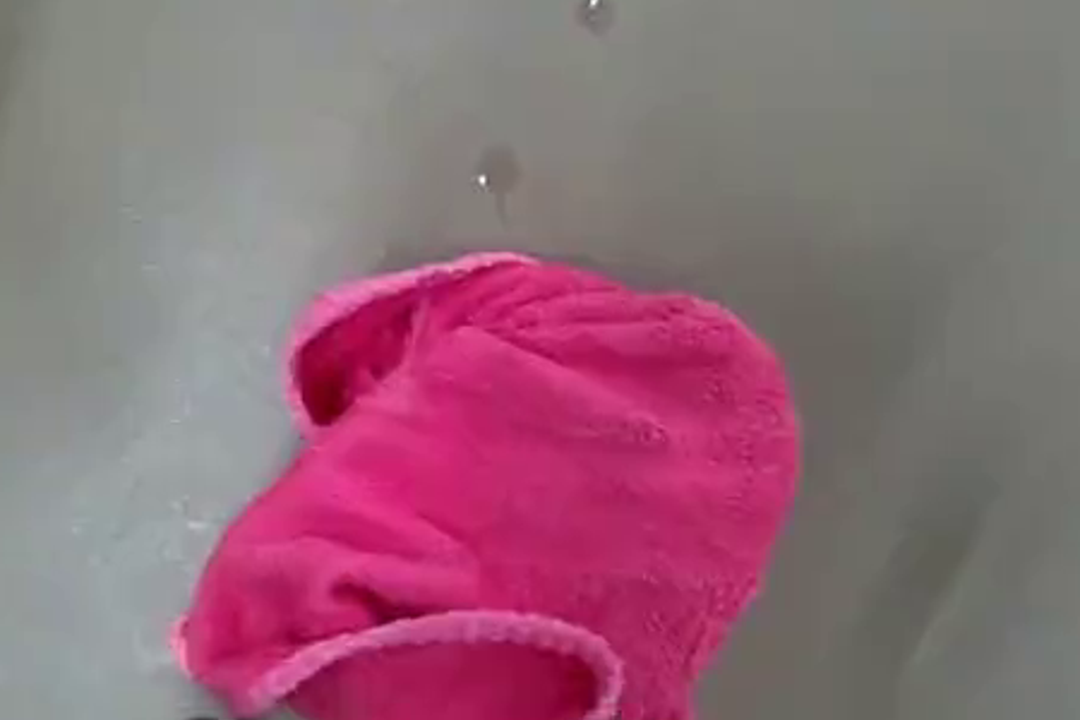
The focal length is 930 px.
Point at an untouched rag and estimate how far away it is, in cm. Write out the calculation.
Location: (505, 550)
Endpoints: (257, 498), (687, 712)
Size in pixels = √((687 − 257)² + (712 − 498)²) = 480 px
Physical size ≈ 8.6 cm
Distance = focal length × physical size ÷ size in pixels = 930 × 8.6 ÷ 480 = 16.7 cm
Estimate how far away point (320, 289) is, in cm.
18.7
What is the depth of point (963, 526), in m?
0.203
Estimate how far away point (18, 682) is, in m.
0.195
